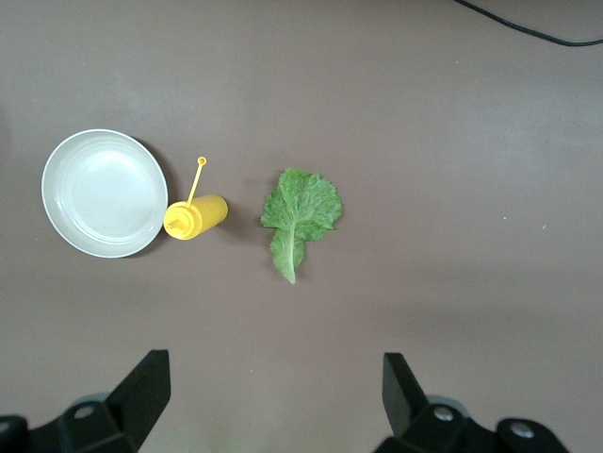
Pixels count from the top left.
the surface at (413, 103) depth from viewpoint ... 55.0 centimeters
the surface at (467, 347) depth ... 61.3 centimeters
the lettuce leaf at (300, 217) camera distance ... 55.9 centimeters
